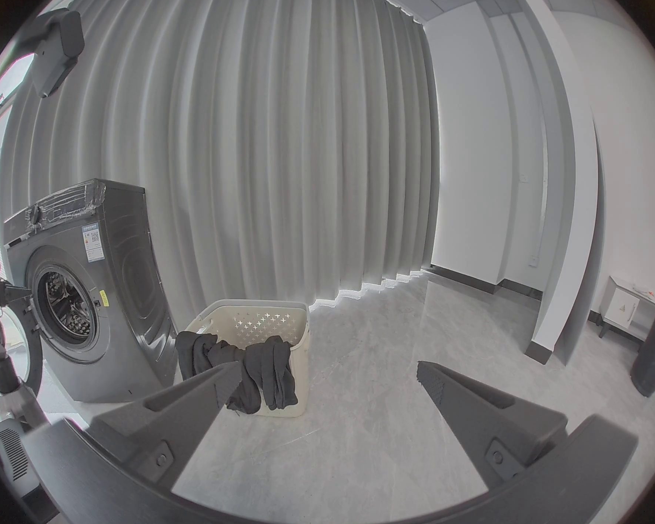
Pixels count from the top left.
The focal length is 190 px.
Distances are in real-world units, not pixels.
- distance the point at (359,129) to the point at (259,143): 67 cm
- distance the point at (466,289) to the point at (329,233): 138 cm
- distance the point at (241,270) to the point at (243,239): 18 cm
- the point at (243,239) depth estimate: 97 cm
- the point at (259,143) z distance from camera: 90 cm
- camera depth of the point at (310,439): 48 cm
